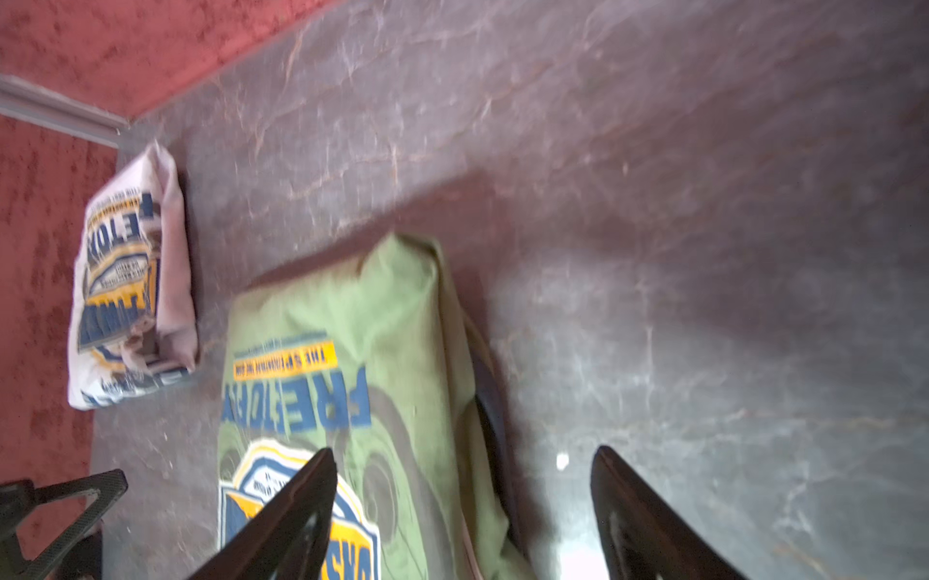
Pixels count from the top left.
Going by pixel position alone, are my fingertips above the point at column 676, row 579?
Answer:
Yes.
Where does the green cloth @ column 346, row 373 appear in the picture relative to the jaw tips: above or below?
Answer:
Above.
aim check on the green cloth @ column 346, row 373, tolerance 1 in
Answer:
No.
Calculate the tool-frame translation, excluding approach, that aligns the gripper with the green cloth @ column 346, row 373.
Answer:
Left 2.2 in, down 1.1 in.
